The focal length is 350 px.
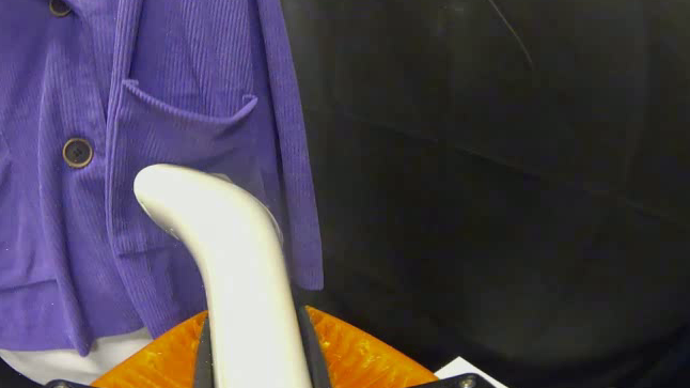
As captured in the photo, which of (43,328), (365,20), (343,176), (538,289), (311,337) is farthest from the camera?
(343,176)

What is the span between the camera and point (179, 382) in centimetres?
8.2

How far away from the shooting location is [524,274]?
0.546 metres

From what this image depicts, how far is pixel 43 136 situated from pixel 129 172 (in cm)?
7.2

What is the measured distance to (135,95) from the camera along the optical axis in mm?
182

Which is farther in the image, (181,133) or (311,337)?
(181,133)

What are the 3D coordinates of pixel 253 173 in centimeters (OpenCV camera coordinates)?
(-7.2, -1.8, 26.9)

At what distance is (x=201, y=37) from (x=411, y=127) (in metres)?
0.486

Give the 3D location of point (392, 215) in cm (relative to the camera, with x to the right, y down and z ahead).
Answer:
(10.1, 5.2, 73.2)

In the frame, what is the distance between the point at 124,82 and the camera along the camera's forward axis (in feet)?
0.584

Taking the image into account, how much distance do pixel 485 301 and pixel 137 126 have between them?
0.657 meters

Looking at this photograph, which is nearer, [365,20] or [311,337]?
[311,337]

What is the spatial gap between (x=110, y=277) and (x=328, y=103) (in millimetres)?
677

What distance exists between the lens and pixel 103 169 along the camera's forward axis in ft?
0.643

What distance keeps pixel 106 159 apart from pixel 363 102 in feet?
1.945

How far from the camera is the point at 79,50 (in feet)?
0.530

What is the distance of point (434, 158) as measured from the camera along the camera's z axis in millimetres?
623

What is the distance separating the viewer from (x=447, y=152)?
1.963 ft

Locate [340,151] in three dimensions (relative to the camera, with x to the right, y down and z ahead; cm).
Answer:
(-1.0, -11.3, 80.9)

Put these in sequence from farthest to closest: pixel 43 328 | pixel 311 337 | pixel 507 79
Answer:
pixel 507 79 > pixel 43 328 > pixel 311 337

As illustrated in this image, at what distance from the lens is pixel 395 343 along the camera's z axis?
2.676 feet

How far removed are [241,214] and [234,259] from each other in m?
0.026

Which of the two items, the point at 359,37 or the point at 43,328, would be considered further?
the point at 359,37
